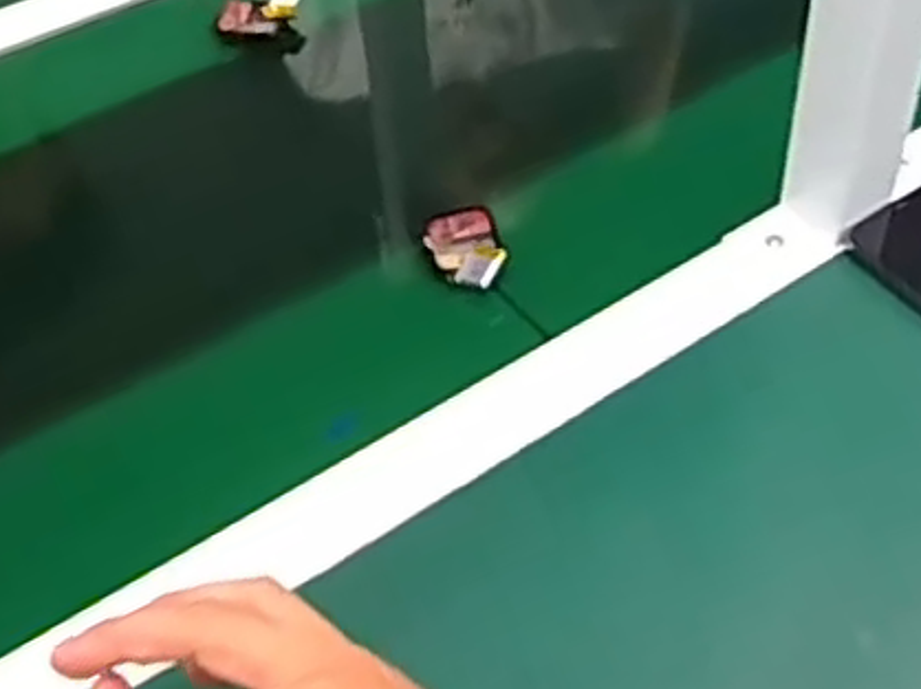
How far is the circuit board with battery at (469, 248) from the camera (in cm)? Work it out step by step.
Edge pixels: (423, 248), (507, 249)
Real span ≈ 4.2 cm
Apparent span = √((507 - 423)² + (249 - 248)²) = 84 px
Focal length ≈ 1250 px
Depth = focal length · real span / apparent span = 1250 · 4.2 / 84 = 62.5 cm
